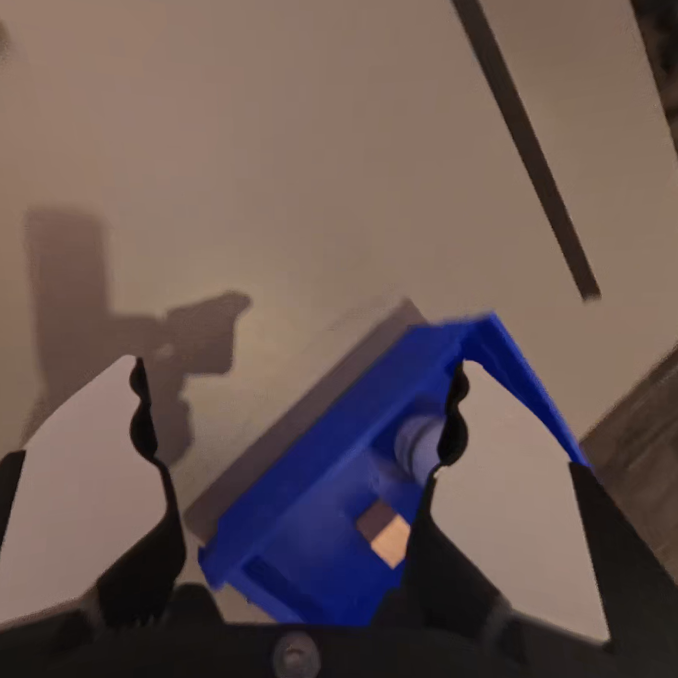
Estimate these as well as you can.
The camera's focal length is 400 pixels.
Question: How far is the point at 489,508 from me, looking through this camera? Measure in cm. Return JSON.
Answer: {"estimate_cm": 7.4}

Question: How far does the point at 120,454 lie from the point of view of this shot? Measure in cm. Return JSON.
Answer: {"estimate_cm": 7.7}

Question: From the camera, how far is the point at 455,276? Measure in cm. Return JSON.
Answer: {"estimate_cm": 41.8}

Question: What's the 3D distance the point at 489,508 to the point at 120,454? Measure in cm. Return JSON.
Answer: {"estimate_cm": 7.4}

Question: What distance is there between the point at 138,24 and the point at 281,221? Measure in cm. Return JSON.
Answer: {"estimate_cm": 16.3}

